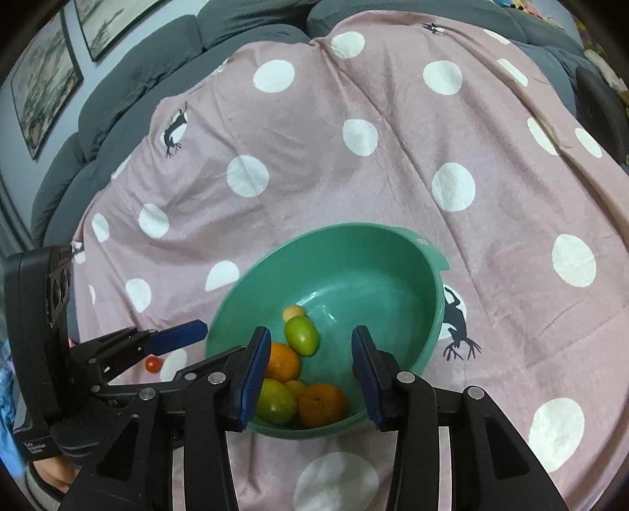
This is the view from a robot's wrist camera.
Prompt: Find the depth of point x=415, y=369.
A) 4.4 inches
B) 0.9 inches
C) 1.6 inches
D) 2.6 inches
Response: A)

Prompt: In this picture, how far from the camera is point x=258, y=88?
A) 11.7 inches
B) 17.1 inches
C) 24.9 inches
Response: A)

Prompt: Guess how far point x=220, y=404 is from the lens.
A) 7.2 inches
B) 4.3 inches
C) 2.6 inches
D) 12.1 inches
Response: C)

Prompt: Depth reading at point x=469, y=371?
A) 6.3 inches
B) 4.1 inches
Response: A)

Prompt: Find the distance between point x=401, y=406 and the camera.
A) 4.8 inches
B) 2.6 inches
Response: B)

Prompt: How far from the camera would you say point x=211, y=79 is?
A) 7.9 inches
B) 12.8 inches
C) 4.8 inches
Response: B)

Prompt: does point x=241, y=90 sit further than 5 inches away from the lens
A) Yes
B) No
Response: A)

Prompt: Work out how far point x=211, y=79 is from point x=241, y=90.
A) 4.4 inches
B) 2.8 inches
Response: A)

